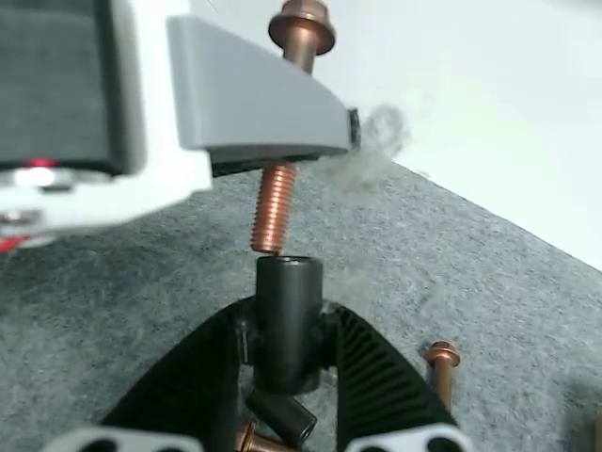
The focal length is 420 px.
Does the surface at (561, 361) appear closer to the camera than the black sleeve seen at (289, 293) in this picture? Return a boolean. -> False
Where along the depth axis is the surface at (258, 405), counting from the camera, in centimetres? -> 20.9
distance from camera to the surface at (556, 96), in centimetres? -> 38.2
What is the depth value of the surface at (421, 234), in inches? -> 15.2
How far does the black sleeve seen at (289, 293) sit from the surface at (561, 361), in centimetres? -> 27.0
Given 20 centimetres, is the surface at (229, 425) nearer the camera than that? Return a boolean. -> True
